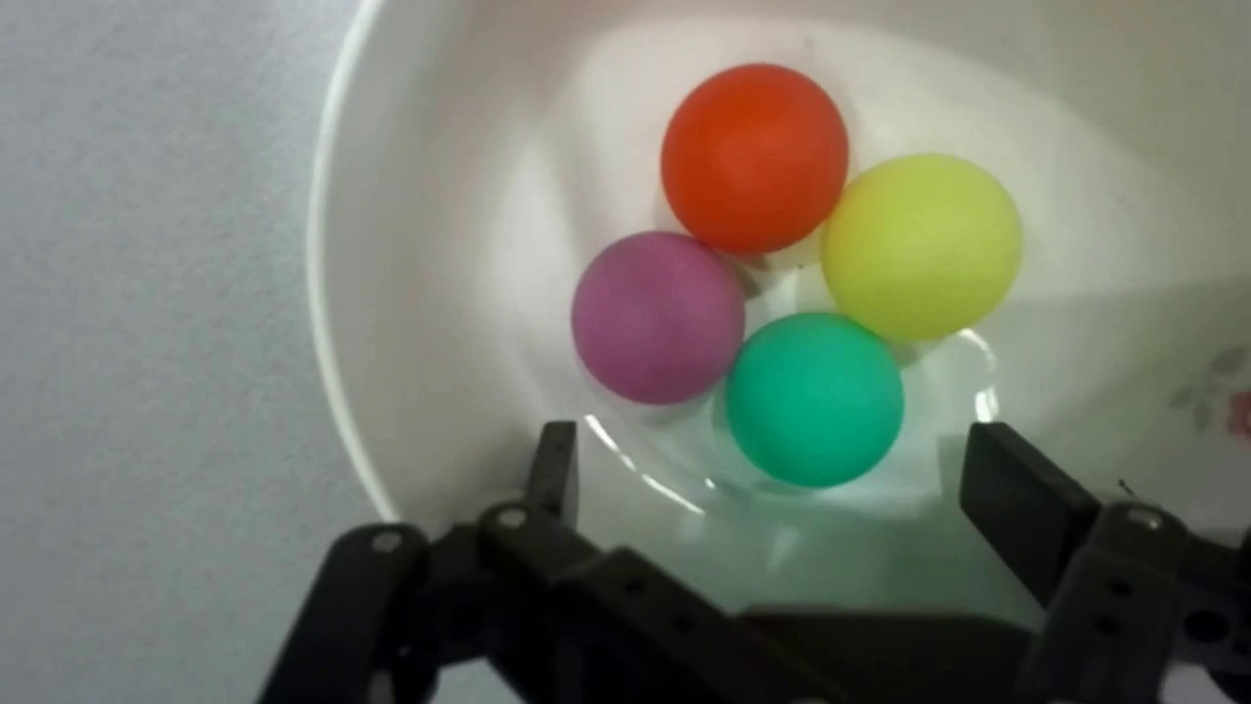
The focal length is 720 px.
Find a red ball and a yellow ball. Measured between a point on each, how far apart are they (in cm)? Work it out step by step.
Red ball: pixel (754, 153), depth ~ 14.0 cm
Yellow ball: pixel (923, 231), depth ~ 14.3 cm
Offset in the image plane ~ 3.7 cm
Depth offset = 14.3 - 14.0 = 0.3 cm
Distance = sqrt(offset in the image plane**2 + depth offset**2) = sqrt(3.7**2 + 0.3**2) = 3.7 cm
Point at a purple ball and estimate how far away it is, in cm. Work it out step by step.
Position in the image: (658, 299)
Edges: (572, 318), (744, 318)
Size in pixels = 744 - 572 = 172 px
Actual size ~ 3.7 cm
Distance from the camera = focal length * actual size / size in pixels = 720 * 3.7 / 172 = 15.5 cm
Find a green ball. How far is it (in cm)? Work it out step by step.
Position in the image: (814, 384)
Edges: (726, 399), (903, 399)
Size in pixels = 903 - 726 = 177 px
Actual size ~ 3.7 cm
Distance from the camera = focal length * actual size / size in pixels = 720 * 3.7 / 177 = 15.1 cm
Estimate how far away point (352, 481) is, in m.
0.22
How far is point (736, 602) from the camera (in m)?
0.17
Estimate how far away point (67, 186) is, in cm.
20.9
